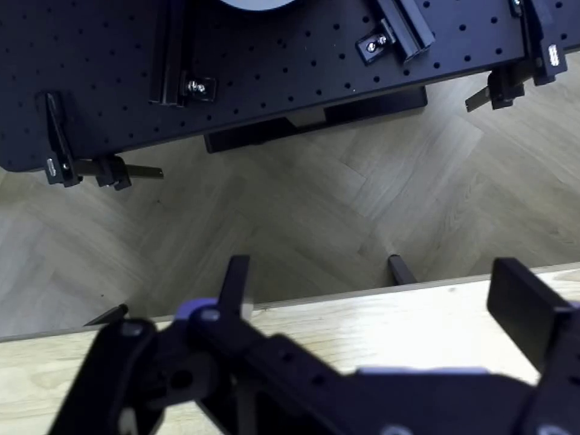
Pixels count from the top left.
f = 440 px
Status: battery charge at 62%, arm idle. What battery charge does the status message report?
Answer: 62%
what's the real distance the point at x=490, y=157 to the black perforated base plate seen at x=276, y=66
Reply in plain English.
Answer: My estimate is 87.0 cm.
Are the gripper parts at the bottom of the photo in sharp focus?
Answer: No, they look blurry
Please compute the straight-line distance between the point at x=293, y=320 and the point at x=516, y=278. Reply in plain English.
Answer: Approximately 44.2 cm.
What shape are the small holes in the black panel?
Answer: Round
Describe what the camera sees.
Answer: The view looks down past dark gripper parts at the edge of a pale wooden surface. Beyond it is a wood-look floor, and at the top is a black perforated panel with brackets and clamp-like fittings attached.
